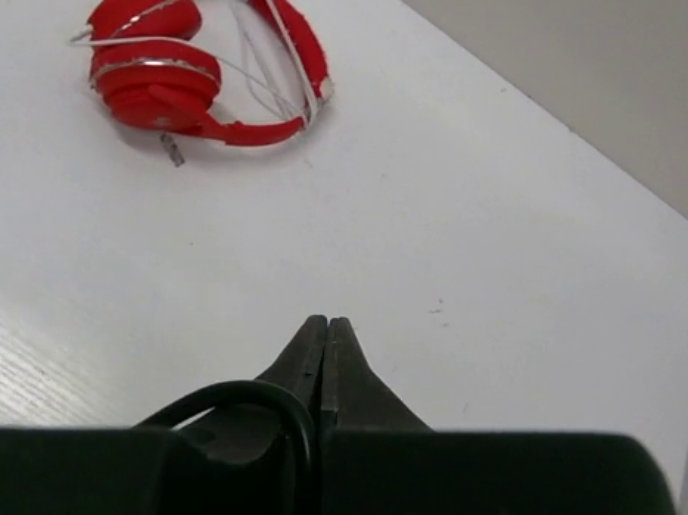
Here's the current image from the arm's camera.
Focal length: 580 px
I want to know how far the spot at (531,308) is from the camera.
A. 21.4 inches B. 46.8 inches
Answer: A
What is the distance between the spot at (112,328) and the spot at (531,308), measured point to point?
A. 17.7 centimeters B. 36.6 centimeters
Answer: B
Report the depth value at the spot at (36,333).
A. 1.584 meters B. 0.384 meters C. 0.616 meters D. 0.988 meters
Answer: B
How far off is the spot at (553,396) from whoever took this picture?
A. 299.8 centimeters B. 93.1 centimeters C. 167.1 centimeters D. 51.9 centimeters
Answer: D
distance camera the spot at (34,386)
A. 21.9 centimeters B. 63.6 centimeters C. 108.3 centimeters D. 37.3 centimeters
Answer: D
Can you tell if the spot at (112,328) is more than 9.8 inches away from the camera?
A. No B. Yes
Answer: B
